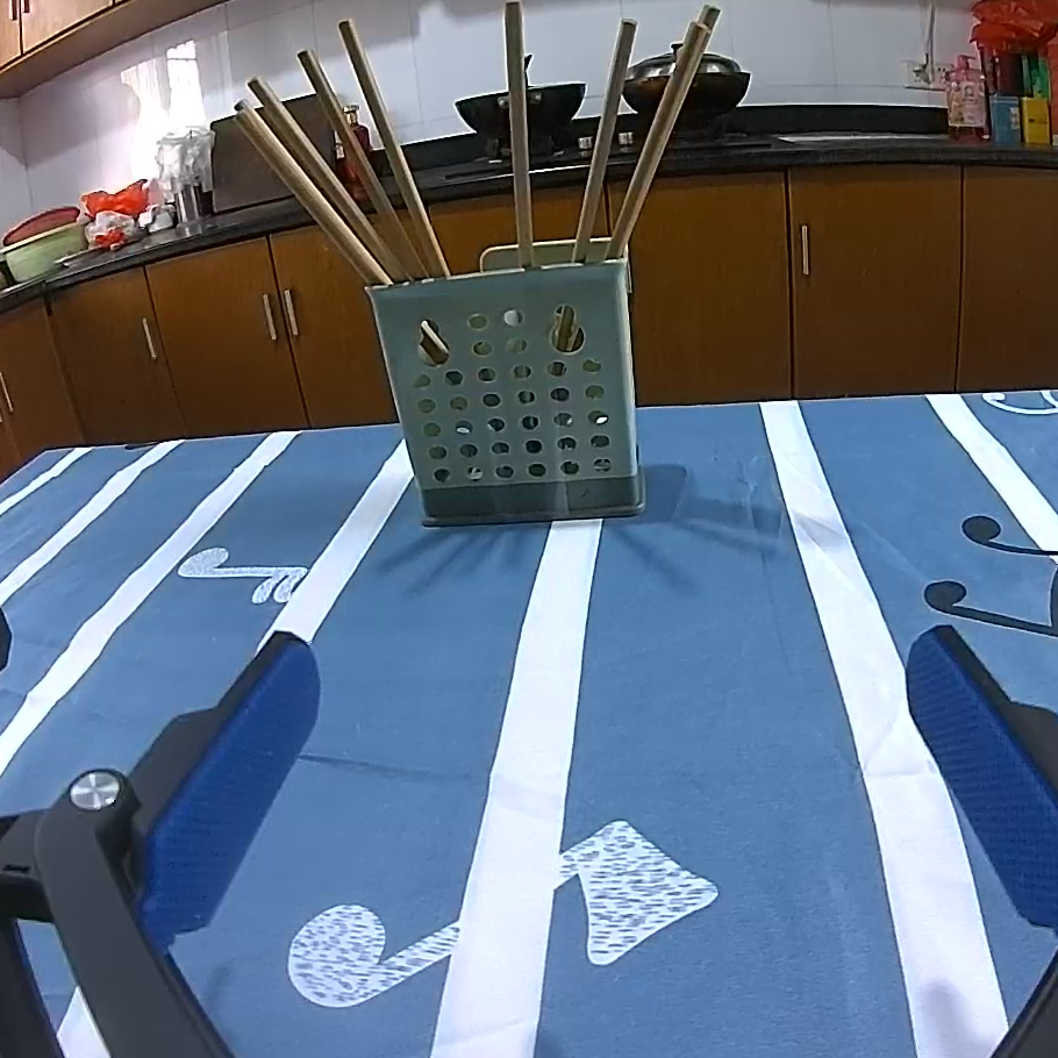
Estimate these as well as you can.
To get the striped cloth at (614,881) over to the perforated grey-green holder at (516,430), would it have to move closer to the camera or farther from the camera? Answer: farther
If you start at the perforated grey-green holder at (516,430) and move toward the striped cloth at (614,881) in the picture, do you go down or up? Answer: down
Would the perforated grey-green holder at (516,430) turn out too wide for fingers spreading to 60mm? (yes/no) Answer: Yes.
